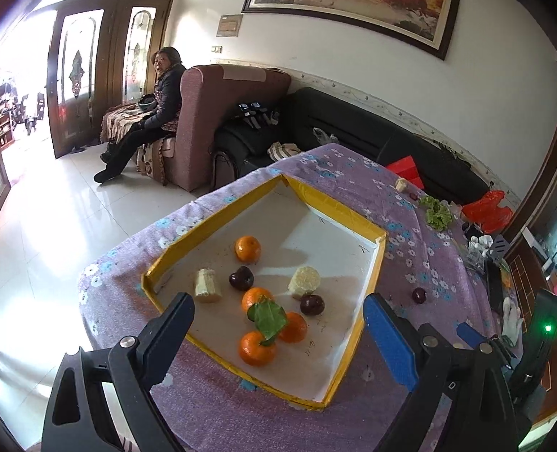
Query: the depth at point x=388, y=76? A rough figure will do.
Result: Approx. 4 feet
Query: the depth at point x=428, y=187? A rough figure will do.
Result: Approx. 4 feet
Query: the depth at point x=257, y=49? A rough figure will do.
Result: Approx. 5 feet
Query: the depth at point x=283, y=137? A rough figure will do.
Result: Approx. 5 feet
